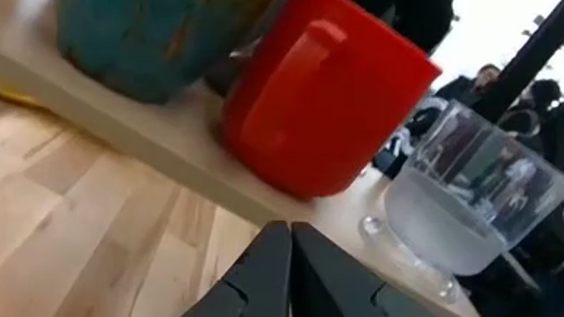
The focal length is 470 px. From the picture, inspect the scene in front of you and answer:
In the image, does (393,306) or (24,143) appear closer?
(393,306)

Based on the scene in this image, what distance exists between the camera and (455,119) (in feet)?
0.849

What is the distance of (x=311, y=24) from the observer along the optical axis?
208 mm

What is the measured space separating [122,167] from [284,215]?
11.91 inches

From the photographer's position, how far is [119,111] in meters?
0.204

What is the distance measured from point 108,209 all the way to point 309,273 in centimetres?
35.7

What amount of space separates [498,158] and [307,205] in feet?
0.322

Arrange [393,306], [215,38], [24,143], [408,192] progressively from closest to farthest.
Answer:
[393,306], [215,38], [408,192], [24,143]

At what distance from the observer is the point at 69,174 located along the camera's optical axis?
41.1 cm

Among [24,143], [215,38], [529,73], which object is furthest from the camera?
[529,73]

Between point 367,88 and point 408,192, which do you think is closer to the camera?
point 367,88

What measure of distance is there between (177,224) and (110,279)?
0.123 m

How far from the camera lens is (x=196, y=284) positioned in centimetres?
39.0

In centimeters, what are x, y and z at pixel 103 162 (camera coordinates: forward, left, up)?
(46.1, 17.9, -0.4)

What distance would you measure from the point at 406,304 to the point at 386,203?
0.224 meters

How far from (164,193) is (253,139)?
27.9 cm

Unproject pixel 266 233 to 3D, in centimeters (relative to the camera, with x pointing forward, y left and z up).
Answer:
(9.5, 0.3, -1.5)

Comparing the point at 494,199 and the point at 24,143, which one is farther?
the point at 24,143

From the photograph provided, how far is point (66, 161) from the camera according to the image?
424 millimetres

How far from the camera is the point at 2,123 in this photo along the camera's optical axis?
1.353ft

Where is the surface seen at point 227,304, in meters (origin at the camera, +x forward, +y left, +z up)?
(0.065, 0.008, -0.020)

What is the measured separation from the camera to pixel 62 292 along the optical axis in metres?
0.296

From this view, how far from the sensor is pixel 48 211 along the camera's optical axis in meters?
0.354
